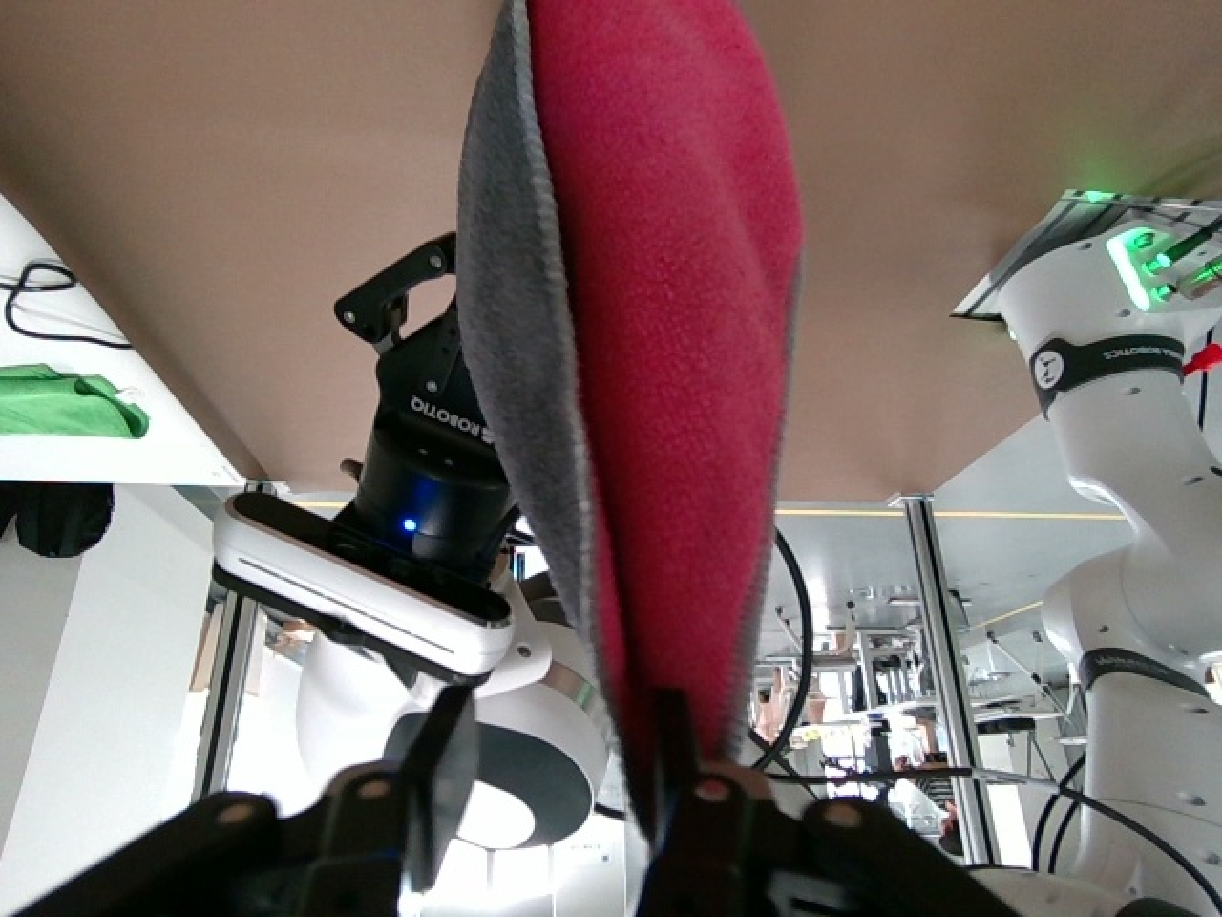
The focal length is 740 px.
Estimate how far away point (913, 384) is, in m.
0.96
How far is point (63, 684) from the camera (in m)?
2.16
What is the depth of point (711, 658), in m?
0.15
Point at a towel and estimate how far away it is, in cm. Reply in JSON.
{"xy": [631, 220], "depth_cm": 15.4}
